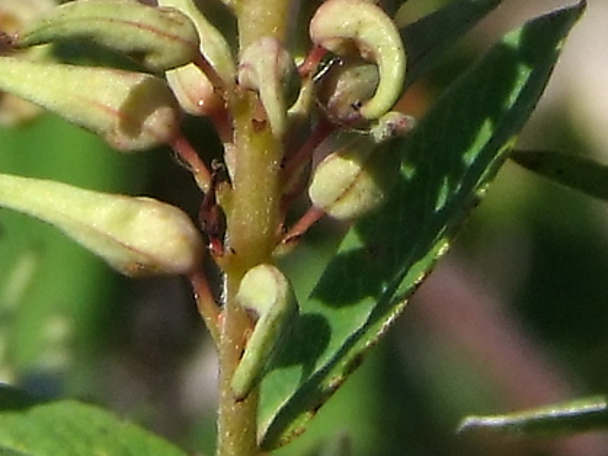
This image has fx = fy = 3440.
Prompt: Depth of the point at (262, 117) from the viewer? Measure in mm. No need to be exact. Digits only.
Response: 96

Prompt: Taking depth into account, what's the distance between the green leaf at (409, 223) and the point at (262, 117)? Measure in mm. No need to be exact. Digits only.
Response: 8

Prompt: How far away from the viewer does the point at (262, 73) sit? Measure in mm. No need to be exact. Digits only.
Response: 94

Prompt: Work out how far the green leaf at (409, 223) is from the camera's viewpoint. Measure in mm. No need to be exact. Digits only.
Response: 101

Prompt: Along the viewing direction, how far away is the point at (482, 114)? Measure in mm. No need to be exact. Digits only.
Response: 101

